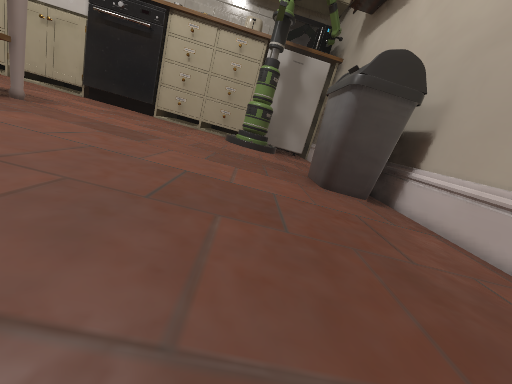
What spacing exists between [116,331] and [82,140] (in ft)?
1.924

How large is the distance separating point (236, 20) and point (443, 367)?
9.726 feet

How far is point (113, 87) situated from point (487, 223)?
8.146 ft

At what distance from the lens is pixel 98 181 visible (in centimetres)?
35.1

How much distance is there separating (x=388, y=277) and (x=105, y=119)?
122.5cm

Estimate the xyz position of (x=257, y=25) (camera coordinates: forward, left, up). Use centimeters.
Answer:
(207.2, -1.4, 151.4)

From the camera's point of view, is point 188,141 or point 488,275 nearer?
point 488,275

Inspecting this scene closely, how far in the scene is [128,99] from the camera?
2076 millimetres

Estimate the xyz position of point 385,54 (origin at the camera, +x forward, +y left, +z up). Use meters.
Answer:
(0.709, -0.403, 0.428)

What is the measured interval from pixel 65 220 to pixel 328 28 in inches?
98.43

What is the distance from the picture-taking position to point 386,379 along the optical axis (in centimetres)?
16.0

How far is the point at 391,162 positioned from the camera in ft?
3.165

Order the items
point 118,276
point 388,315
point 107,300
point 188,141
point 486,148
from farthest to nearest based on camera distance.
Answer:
point 188,141
point 486,148
point 388,315
point 118,276
point 107,300

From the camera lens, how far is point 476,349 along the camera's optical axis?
0.217m

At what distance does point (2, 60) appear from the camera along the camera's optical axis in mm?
1922

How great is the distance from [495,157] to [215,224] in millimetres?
715

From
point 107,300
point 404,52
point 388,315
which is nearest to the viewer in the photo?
point 107,300

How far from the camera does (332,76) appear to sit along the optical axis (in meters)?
2.004

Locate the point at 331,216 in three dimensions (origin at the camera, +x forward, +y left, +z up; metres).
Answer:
(0.523, -0.173, -0.056)

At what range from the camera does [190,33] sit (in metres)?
1.895

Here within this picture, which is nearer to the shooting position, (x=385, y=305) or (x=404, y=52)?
(x=385, y=305)

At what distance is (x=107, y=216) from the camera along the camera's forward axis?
263 mm

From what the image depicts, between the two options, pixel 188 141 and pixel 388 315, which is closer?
pixel 388 315
